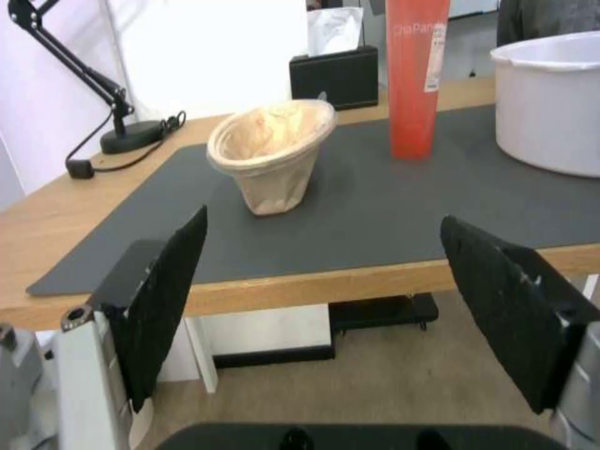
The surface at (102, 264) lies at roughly 0.317 m from the camera.
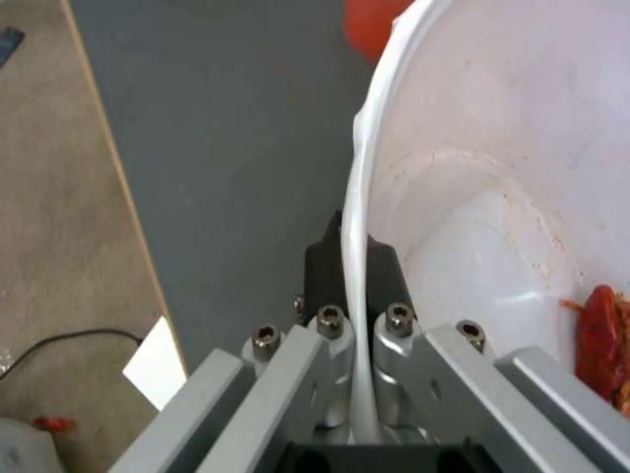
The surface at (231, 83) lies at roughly 0.244 m from the camera.
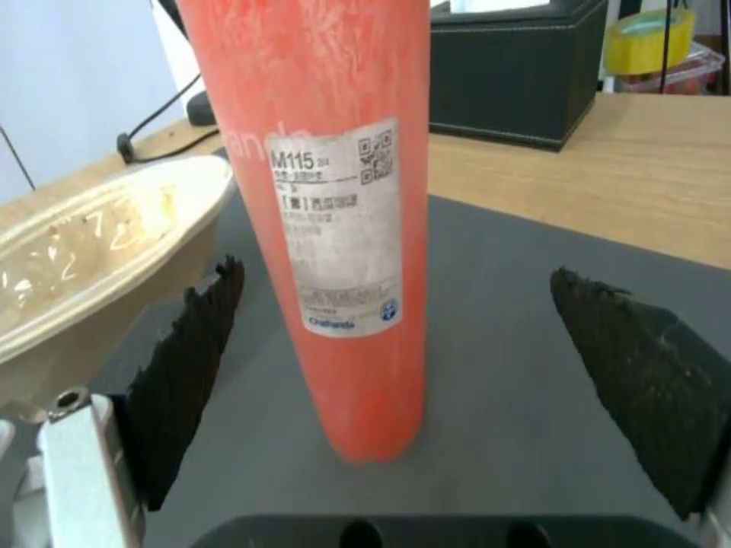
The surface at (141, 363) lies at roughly 0.076 m from the camera.
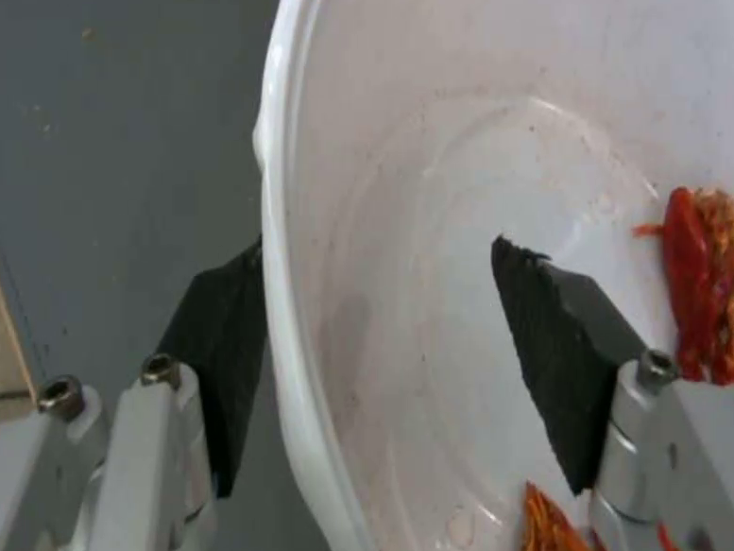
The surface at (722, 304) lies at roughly 0.189 m from the camera.
